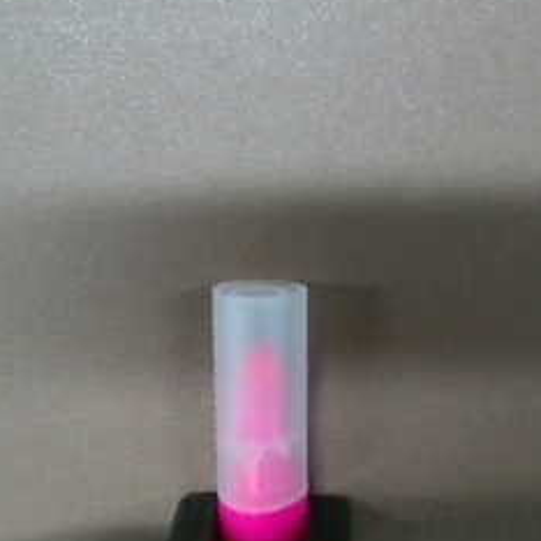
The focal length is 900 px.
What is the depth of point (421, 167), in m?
0.148
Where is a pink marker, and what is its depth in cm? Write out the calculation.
Pixel: (260, 320)
Edge pixels: (220, 521), (304, 521)
Apparent size = 304 − 220 = 84 px
Real size ≈ 1.3 cm
Distance from the camera = focal length × real size / apparent size = 900 × 1.3 / 84 = 13.9 cm
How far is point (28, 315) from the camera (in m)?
0.152
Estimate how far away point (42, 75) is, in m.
0.147
